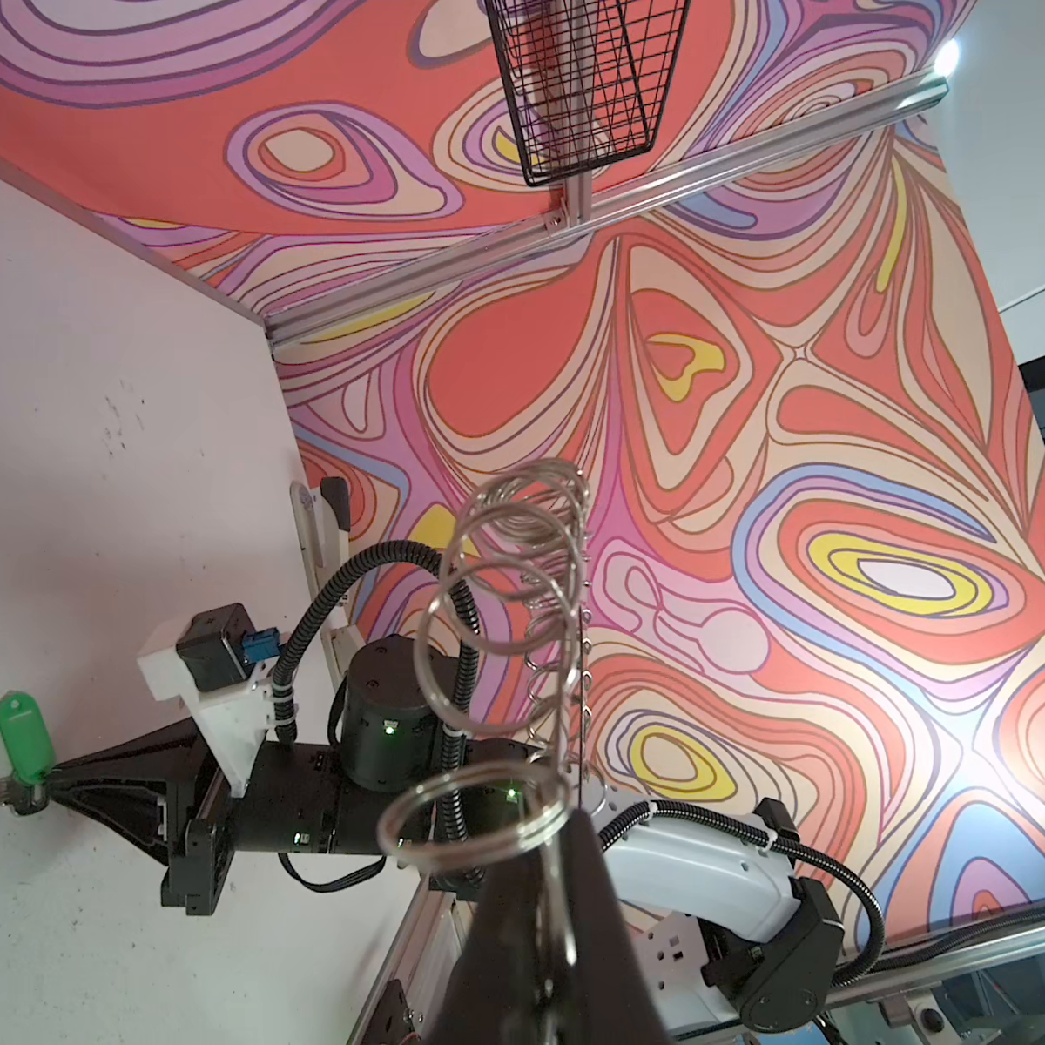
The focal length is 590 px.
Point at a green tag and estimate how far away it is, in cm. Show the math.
Pixel: (23, 727)
Endpoints: (10, 693), (40, 782)
Size in the image = sqrt((40 - 10)^2 + (782 - 693)^2) = 94 px
Actual size: about 4.9 cm
Distance from the camera = focal length * actual size / size in the image = 590 * 4.9 / 94 = 30.8 cm
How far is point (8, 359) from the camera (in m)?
0.392
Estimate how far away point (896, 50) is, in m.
0.719
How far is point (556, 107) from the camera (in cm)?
57.8
